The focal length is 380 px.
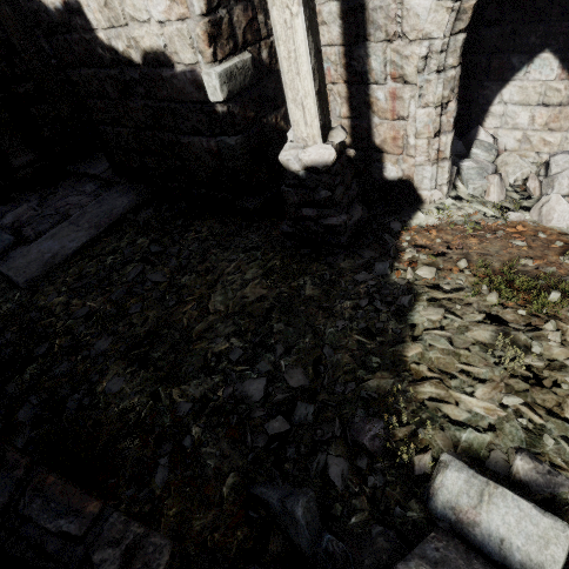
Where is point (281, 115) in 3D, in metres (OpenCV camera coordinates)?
(-0.04, -2.25, 4.81)

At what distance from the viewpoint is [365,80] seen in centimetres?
406

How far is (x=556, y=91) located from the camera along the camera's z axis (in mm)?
5724

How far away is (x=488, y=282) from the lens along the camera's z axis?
3.35 metres

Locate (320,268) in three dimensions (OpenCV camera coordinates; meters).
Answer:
(0.37, -0.18, 3.89)

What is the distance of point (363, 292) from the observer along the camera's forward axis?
351 centimetres

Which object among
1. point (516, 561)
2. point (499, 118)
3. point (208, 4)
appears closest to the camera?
point (516, 561)

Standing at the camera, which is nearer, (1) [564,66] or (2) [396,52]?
(2) [396,52]

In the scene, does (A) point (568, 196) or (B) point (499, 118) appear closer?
(A) point (568, 196)

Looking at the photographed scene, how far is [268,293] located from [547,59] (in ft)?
18.9

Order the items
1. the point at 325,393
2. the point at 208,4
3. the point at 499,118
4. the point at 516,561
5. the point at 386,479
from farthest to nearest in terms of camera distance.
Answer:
the point at 499,118 → the point at 208,4 → the point at 325,393 → the point at 386,479 → the point at 516,561

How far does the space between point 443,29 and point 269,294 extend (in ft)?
9.71

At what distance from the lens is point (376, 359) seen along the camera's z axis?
290 cm

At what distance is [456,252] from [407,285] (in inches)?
33.1

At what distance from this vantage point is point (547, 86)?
226 inches

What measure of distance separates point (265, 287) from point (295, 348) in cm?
89

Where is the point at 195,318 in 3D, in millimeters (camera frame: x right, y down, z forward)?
(-870, 310, 3714)

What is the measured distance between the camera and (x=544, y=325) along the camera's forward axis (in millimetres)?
2849

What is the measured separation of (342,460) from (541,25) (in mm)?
6628

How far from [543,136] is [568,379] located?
5584 millimetres

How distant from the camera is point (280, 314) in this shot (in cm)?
348

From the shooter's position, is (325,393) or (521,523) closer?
(521,523)

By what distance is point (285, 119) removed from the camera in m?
4.89
